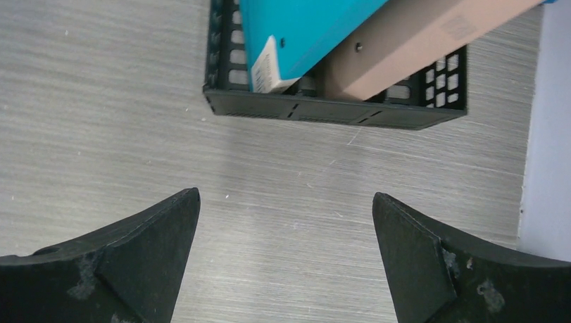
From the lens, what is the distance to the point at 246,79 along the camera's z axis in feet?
1.16

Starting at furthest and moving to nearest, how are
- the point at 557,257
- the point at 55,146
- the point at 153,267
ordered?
the point at 557,257
the point at 55,146
the point at 153,267

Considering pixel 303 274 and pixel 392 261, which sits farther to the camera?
pixel 303 274

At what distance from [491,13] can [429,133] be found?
259 millimetres

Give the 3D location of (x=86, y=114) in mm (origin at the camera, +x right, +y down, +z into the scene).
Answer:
(-217, -51, 332)

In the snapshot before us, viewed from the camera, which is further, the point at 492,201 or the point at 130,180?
the point at 492,201

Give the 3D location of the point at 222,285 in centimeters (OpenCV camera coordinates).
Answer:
(-7.0, 13.8, 33.7)

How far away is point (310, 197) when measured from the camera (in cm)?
35.6

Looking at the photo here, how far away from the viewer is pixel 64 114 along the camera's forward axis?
12.95 inches

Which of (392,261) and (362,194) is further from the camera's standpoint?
(362,194)

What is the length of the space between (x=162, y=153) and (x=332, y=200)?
201mm

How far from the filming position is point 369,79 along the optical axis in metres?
0.24

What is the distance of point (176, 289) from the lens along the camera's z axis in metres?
0.12

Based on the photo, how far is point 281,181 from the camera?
0.35 meters

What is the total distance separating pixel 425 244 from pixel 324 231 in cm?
27.0

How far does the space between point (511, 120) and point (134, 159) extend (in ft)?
1.56

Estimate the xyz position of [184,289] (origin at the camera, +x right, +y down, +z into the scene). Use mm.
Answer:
(-111, 140, 332)

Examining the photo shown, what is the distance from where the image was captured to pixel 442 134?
15.11 inches

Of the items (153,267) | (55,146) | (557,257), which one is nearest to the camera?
(153,267)

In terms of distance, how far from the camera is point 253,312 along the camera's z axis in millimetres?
339

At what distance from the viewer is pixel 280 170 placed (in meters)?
0.35

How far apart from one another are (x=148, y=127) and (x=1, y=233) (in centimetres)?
18.1

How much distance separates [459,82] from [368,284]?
244 millimetres
